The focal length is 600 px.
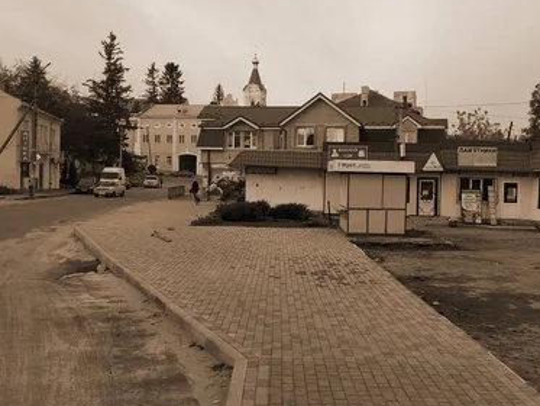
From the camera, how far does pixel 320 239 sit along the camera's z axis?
760 inches

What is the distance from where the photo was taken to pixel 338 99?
226 ft

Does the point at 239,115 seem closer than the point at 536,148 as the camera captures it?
No

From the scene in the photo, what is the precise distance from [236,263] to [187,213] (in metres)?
16.4

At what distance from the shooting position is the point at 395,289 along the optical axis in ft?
36.7

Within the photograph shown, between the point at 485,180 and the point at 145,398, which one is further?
the point at 485,180

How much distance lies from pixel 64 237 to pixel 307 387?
1641 cm

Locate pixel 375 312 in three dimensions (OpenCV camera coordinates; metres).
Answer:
(1.64, 1.69, 9.23)

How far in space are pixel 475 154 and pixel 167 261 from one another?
23.0 m

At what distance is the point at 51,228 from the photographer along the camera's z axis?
23.2m

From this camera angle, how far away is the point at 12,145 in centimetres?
4740

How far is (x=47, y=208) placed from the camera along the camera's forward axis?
33.9 m

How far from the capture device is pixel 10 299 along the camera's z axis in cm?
1046

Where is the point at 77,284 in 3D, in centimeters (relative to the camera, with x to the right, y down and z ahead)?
(-382, 162, 1208)

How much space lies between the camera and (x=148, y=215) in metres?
28.9

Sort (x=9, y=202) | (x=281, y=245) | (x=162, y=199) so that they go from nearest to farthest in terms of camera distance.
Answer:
(x=281, y=245) → (x=9, y=202) → (x=162, y=199)

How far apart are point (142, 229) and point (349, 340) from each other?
15.1 meters

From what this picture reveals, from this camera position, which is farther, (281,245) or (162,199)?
(162,199)

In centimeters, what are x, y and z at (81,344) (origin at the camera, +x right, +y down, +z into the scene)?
(-241, 181, 783)

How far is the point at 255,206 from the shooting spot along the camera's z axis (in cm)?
2598

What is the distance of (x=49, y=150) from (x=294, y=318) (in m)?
52.5

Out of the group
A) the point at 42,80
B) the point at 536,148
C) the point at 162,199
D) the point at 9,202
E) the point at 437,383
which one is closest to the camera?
the point at 437,383

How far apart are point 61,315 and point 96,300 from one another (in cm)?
119
